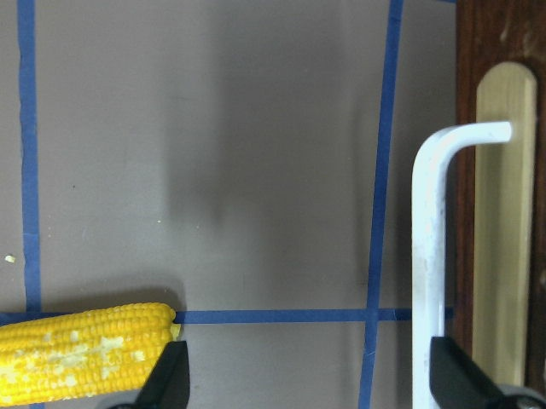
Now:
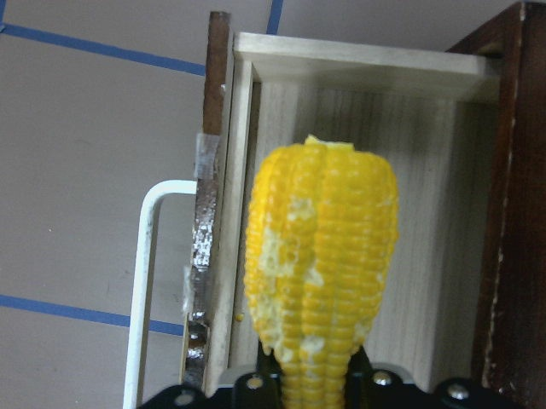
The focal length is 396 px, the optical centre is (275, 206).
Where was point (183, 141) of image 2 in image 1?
[310, 81]
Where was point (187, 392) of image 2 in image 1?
on the gripper
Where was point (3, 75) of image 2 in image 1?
[56, 19]
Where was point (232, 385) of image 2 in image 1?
on the gripper
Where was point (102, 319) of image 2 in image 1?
[243, 319]
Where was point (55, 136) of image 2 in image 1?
[143, 97]
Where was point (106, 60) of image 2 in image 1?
out of view
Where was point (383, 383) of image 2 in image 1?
on the gripper
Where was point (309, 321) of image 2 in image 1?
moved
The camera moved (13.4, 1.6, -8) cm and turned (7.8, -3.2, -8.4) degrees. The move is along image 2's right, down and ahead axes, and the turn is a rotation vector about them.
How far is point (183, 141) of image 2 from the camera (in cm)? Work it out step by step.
Match in image 1: (310, 81)
Lens distortion: small
Corrected for the turn = (310, 81) rotated by (-7.8, 3.2, 8.4) degrees = (345, 145)
Shift in x = 345 - 183 = 162 px
Pixels from centre = 345 - 275 = 70 px
Depth = (focal length * move right - pixels from centre * move ahead) / shift = (396 * 13.4 - 70 * (-8)) / 162 = (5306.4 - (-560)) / 162 = 5866.4 / 162 = 36.2 cm
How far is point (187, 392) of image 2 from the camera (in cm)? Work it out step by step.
Match in image 1: it moves with the camera, so can't triangulate
Depth by eye ~ 10.7 cm
